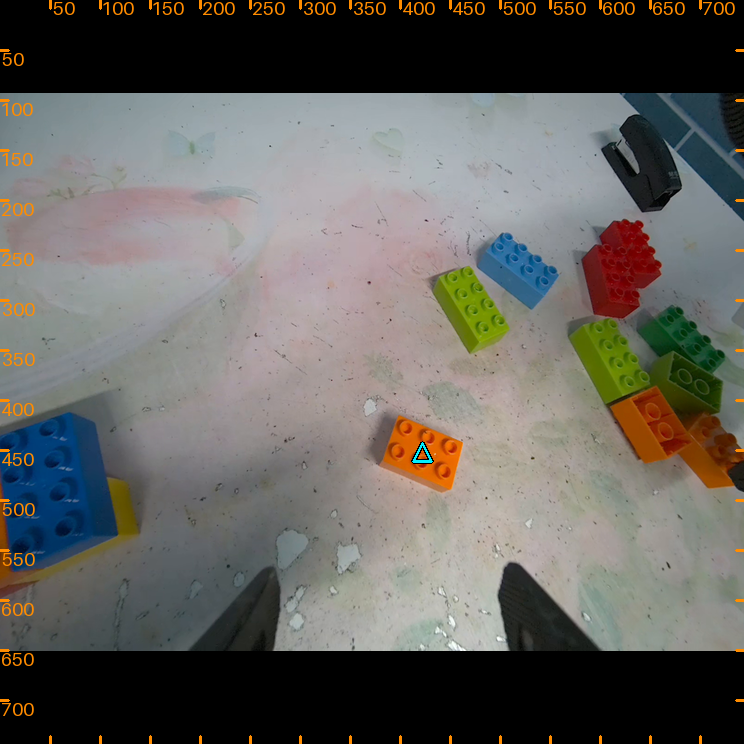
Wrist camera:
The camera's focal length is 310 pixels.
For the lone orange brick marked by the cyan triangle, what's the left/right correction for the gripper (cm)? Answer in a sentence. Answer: For the fingers to line up with the lone orange brick marked by the cyan triangle, the hand should shift 2.1 cm to the right.
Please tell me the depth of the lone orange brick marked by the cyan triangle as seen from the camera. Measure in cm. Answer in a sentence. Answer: The lone orange brick marked by the cyan triangle appears at a camera distance of 20.2 cm.
